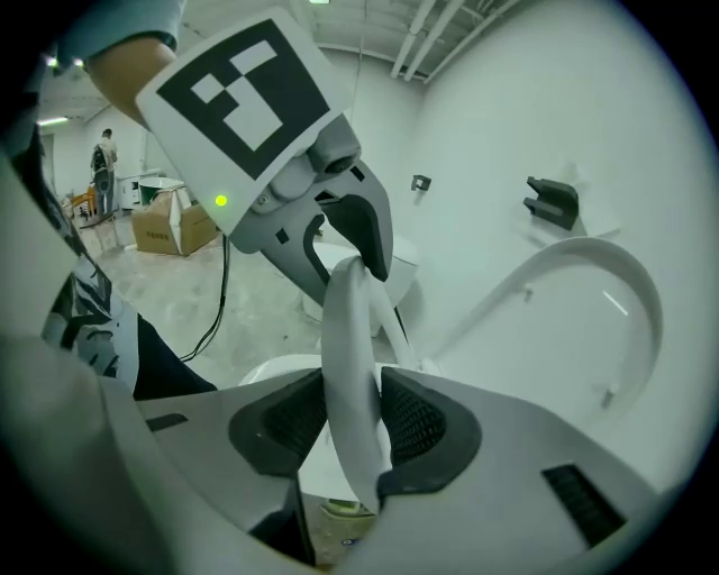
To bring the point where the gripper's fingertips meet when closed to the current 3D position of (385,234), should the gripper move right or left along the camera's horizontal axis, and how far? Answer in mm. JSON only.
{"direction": "right", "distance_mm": 33}

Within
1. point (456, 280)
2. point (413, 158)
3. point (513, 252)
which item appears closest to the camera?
point (513, 252)

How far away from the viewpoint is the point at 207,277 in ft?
3.531

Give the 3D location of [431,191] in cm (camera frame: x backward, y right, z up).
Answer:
(-114.4, 55.7, 72.1)

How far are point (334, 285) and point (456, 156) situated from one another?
128.9cm

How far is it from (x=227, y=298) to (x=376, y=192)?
1.289 meters

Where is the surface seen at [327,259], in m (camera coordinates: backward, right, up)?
(-0.945, -0.176, 0.147)

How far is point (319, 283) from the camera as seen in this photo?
129 mm

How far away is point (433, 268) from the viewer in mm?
1010

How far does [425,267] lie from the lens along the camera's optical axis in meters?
1.102

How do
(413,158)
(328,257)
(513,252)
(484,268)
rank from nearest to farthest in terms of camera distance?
(513,252) → (484,268) → (328,257) → (413,158)

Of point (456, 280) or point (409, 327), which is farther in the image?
point (409, 327)

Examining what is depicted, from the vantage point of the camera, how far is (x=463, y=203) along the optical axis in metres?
0.791

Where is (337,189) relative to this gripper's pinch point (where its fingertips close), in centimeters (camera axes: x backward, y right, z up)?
(-0.5, -0.8, 12.2)

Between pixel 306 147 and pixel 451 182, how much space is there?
47.46 inches

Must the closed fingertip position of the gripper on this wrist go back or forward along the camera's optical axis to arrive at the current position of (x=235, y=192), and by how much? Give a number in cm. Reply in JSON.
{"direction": "back", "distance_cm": 5.4}

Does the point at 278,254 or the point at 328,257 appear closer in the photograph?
the point at 278,254

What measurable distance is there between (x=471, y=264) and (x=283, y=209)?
833mm

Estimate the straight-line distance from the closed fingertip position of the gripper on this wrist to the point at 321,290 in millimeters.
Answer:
61

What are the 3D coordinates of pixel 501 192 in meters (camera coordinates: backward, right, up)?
(-0.541, 0.604, 0.396)

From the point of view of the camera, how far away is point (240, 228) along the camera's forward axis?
0.081 meters

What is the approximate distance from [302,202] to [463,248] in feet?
2.895

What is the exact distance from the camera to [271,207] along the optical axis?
0.083 m

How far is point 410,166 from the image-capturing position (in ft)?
5.346

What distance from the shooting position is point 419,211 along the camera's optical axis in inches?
51.73

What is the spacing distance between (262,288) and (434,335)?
1.222m
